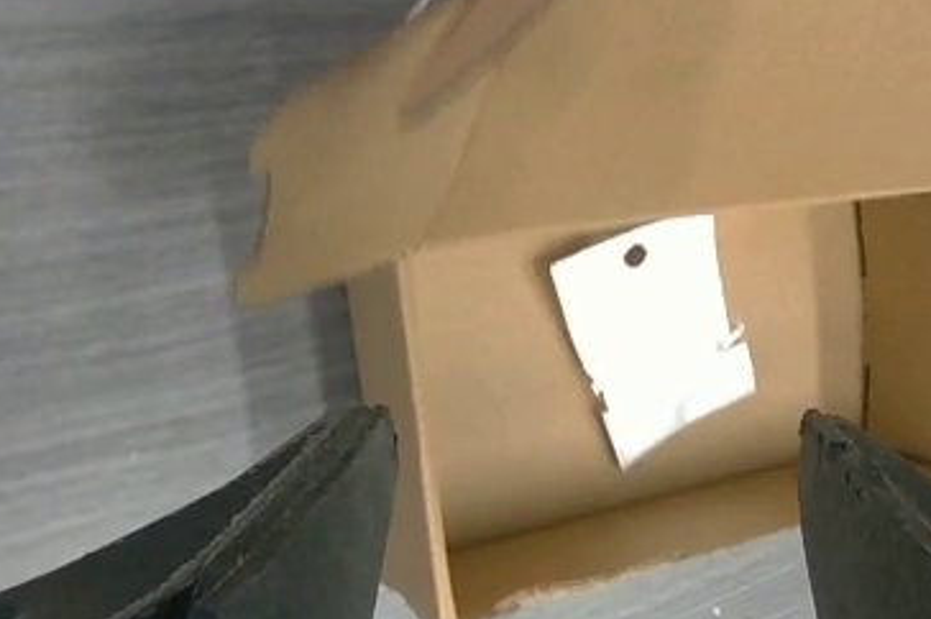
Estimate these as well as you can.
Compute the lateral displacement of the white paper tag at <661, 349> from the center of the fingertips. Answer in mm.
18 millimeters right.
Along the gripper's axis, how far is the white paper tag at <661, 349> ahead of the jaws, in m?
0.100 meters.
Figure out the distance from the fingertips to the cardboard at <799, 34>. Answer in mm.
82 millimeters.
